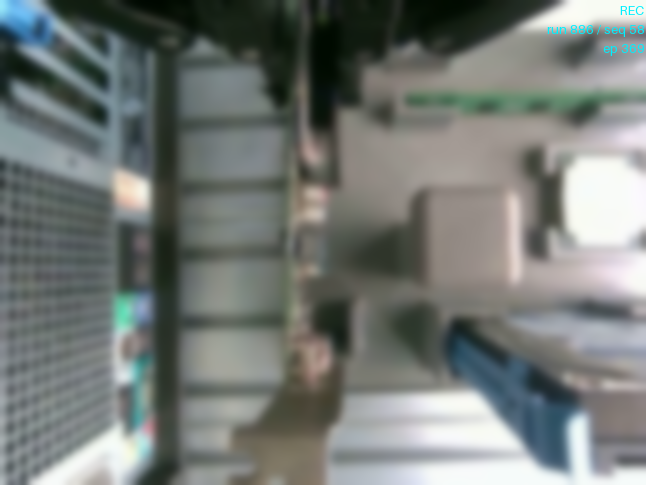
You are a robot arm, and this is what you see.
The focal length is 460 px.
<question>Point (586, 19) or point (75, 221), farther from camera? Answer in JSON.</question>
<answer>{"estimate": "point (586, 19)"}</answer>
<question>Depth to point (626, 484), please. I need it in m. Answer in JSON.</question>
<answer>{"estimate_m": 0.259}</answer>
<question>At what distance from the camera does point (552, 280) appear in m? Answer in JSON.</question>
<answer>{"estimate_m": 0.258}</answer>
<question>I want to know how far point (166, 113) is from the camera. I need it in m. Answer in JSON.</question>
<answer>{"estimate_m": 0.269}</answer>
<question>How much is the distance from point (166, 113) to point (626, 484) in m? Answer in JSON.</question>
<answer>{"estimate_m": 0.342}</answer>
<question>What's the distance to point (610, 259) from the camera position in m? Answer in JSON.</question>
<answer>{"estimate_m": 0.253}</answer>
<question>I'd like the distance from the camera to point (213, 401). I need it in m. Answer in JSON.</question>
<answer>{"estimate_m": 0.274}</answer>
